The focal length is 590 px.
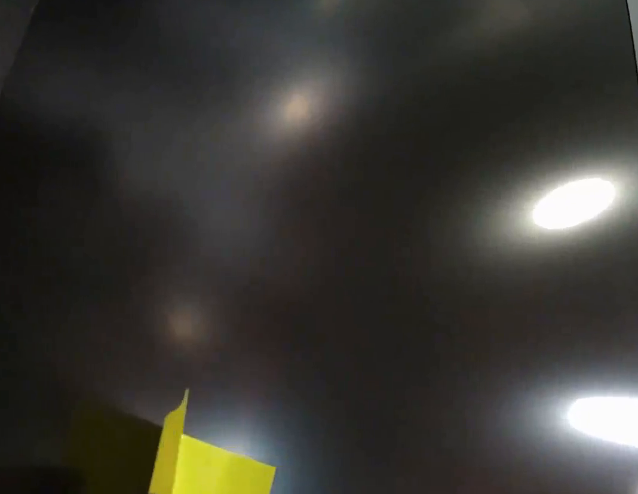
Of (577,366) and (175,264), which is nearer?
(175,264)

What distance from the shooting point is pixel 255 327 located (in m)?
0.171

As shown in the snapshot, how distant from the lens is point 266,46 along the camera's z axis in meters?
0.202

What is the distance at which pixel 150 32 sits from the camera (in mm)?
173

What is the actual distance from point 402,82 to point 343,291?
0.306 feet

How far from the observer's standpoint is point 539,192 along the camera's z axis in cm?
29.3

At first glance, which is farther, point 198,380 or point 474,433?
point 474,433

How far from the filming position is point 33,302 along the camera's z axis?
0.427 feet

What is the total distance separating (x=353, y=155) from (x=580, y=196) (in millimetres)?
159

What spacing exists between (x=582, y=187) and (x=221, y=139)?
8.52 inches

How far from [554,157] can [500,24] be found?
6.9 centimetres

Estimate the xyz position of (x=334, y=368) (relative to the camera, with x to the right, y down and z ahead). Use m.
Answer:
(0.007, 0.037, 0.188)

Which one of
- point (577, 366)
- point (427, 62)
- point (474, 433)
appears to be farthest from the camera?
point (577, 366)

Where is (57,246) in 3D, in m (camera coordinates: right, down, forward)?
(-0.064, -0.002, 0.138)

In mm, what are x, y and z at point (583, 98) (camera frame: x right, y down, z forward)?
(146, -83, 350)

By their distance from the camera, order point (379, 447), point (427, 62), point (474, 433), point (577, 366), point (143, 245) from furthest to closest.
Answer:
point (577, 366) > point (427, 62) > point (474, 433) > point (379, 447) > point (143, 245)

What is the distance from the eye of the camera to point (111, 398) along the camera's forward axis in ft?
0.449

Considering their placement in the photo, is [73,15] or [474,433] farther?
[474,433]

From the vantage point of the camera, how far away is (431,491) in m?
0.204

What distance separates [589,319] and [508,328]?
0.071 m

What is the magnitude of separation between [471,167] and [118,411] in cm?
18.2

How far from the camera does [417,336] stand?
0.708 feet

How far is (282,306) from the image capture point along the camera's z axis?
18.0 cm
